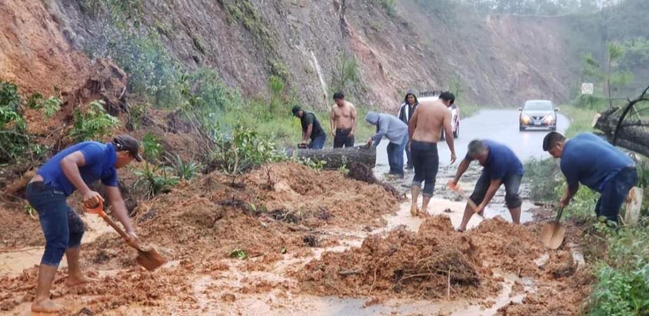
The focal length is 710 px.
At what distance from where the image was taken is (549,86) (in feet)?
244

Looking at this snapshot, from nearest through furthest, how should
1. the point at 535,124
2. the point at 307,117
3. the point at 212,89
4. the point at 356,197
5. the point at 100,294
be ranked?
the point at 100,294, the point at 356,197, the point at 307,117, the point at 212,89, the point at 535,124

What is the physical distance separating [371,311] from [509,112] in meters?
45.2

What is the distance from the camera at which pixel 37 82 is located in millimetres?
12078

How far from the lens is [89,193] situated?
5.39 m

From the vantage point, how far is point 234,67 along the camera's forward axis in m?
22.6

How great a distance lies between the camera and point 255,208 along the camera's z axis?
8867 mm

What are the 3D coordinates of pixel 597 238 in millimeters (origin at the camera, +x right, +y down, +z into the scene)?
(2808, 832, 7309)

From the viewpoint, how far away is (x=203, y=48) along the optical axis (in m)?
21.1

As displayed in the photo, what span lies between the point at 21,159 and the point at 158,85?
21.2 ft

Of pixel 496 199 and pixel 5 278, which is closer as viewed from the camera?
pixel 5 278

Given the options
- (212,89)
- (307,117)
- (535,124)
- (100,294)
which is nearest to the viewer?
(100,294)

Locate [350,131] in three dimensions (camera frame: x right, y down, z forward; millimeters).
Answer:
(515, -527, 14234)

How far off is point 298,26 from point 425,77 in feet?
68.7

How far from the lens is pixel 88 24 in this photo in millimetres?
15680

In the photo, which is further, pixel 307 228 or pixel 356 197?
pixel 356 197

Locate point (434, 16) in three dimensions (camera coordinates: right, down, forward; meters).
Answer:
(10.54, -13.52, 68.06)

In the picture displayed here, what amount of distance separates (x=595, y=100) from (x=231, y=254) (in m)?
24.4

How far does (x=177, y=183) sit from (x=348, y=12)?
3522cm

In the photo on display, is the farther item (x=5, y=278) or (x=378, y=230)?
(x=378, y=230)

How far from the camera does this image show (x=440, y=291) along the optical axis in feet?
19.9

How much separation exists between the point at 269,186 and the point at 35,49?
5.68 m

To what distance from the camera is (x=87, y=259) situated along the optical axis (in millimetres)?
7227
